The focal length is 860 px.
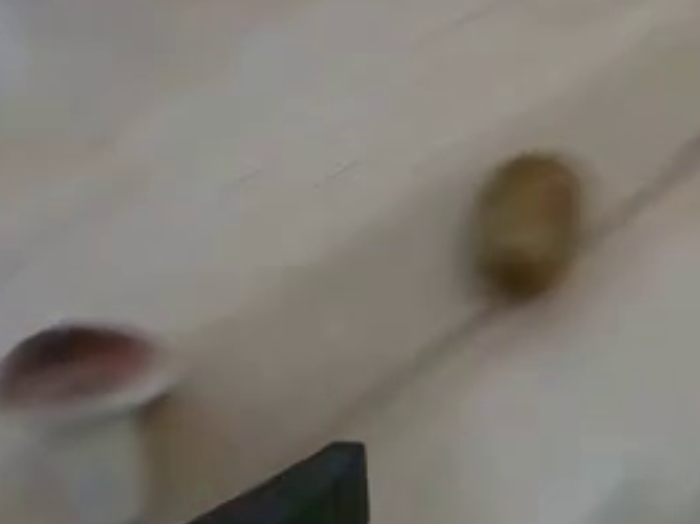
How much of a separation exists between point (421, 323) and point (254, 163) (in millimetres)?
50

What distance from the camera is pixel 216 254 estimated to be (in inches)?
7.37

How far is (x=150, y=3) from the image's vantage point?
20.8 cm

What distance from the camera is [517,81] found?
19.4cm

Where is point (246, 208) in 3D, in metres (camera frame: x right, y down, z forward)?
(-0.020, -0.011, 0.190)

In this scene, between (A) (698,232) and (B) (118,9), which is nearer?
(A) (698,232)

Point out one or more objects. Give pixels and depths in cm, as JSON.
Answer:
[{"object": "small brown-capped mushroom", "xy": [86, 394], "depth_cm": 15.7}]

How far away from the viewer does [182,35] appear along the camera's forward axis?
204 millimetres

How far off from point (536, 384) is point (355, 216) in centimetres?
5.2

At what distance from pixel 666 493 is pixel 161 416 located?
10.1cm

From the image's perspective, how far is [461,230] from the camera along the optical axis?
184mm

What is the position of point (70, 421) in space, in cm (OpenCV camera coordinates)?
(-5.2, 3.1, 17.9)

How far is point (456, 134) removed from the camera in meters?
0.191

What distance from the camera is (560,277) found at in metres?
0.176

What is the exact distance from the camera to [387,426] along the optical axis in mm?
172

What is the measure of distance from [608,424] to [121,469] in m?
0.095

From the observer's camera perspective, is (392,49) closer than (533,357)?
No
